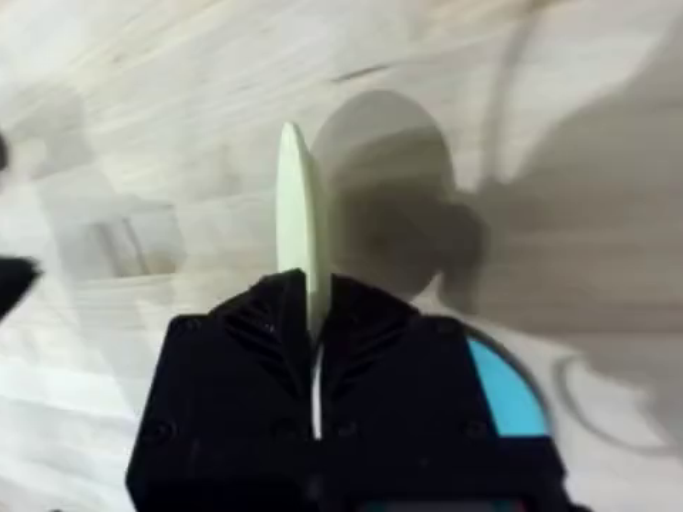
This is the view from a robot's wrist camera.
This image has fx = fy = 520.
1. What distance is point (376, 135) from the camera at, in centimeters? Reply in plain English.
The z-distance from the camera to point (376, 135) is 25.1 centimeters.
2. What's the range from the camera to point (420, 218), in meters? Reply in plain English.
Along the camera's viewing axis, point (420, 218) is 0.254 meters out.
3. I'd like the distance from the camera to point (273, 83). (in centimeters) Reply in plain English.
The depth of point (273, 83) is 27.0 centimeters.
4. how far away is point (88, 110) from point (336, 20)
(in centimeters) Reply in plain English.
The direct distance between point (336, 20) and point (88, 110) works out to 21.0 centimeters.
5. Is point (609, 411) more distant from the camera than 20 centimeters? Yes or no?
yes
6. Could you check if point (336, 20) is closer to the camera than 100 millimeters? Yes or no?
no
